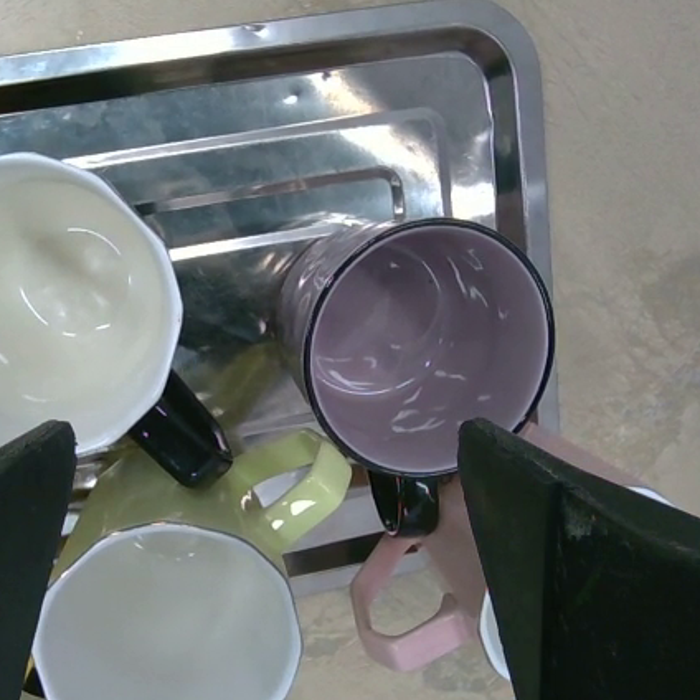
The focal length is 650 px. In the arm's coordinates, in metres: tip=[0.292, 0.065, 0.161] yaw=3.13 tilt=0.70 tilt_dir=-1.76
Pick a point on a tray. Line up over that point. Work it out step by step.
Tray: pixel (228, 43)
Spot straight below the gripper: (221, 330)
Error right in the picture ≈ 0.005 m
Error up in the picture ≈ 0.119 m
Picture right, in the arm's axes = (cos(yaw), sin(yaw)) = (cos(3.13), sin(3.13)) = (-1.000, 0.012)
Picture up, in the arm's axes = (-sin(yaw), cos(yaw)) = (-0.012, -1.000)
Move = error right * picture right + error up * picture up = 0.005 * (-1.000, 0.012) + 0.119 * (-0.012, -1.000) = (-0.006, -0.119) m
Target = tip + move = (0.292, 0.065) + (-0.006, -0.119) = (0.286, -0.054) m
Distance to move = sqrt((-0.006)^2 + (-0.119)^2) = 0.119 m
Lined up to begin with (within 0.02 m)? 0.119 >= 0.02, so no
